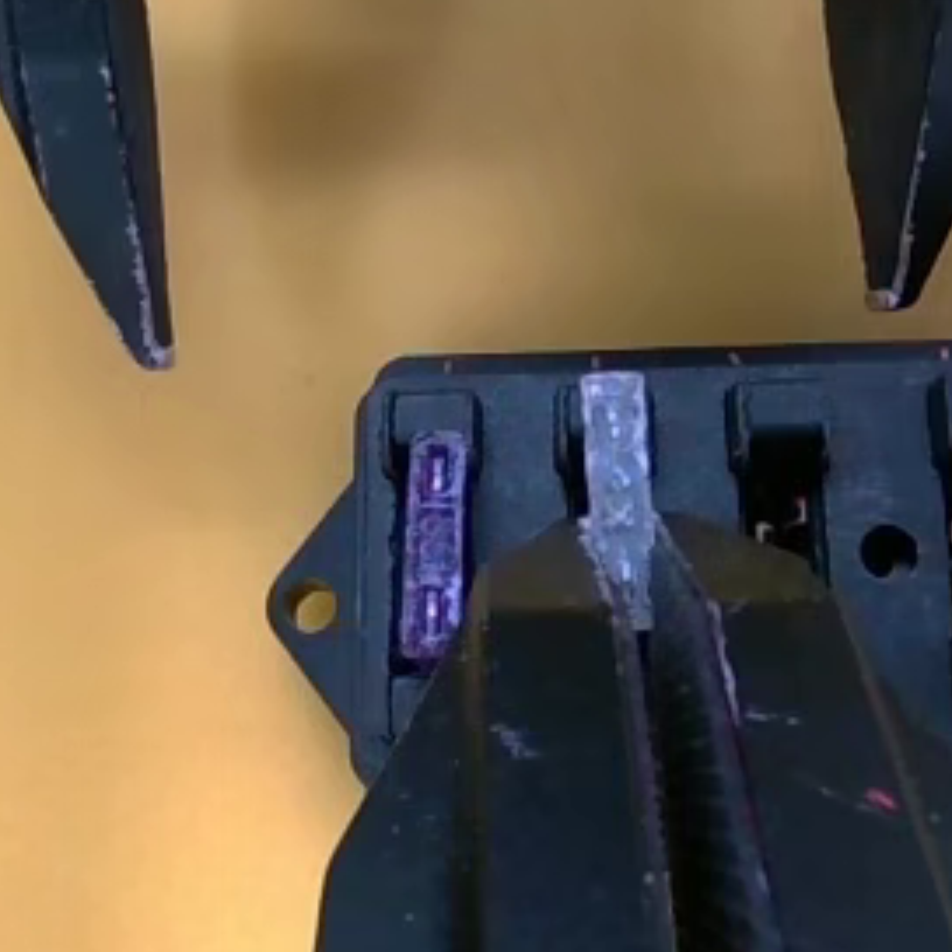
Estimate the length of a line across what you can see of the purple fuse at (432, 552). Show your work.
Real span: about 2.0 cm
Opposite edges: (429, 667), (436, 432)
Span in pixels = sqrt((436 - 429)^2 + (667 - 432)^2) = 235 px
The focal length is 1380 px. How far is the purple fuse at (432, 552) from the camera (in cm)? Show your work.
Depth = focal length * real span / span in pixels = 1380 * 2.0 / 235 = 11.7 cm
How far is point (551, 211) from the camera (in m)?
0.154
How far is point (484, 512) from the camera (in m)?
0.115
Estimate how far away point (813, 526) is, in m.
0.115
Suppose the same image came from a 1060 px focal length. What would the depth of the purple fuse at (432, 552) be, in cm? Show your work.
Depth = focal length * real span / span in pixels = 1060 * 2.0 / 235 = 9.0 cm
